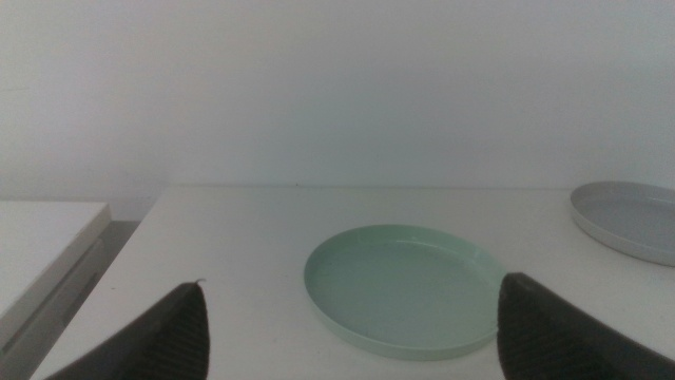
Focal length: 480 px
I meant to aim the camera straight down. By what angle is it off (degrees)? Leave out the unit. 65
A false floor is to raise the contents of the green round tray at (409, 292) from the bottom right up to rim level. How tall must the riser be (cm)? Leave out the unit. 1.5
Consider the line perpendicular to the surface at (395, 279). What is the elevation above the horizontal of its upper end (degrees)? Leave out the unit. 89
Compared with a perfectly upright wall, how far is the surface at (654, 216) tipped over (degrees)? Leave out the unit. 90
